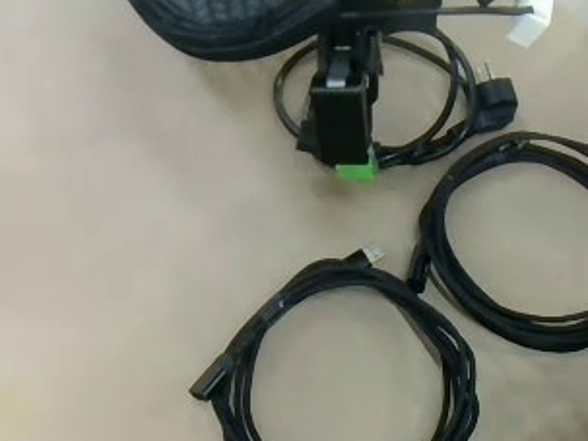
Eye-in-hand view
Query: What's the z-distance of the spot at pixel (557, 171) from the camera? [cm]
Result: 51.2 centimetres.
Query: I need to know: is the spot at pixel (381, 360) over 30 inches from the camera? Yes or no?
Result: No.
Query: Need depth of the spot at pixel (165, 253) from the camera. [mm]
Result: 506 millimetres.
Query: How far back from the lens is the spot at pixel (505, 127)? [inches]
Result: 21.3 inches.
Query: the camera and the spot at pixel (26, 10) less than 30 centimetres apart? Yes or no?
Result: No.
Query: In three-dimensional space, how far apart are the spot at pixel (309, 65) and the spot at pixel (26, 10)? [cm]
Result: 32.9 centimetres.
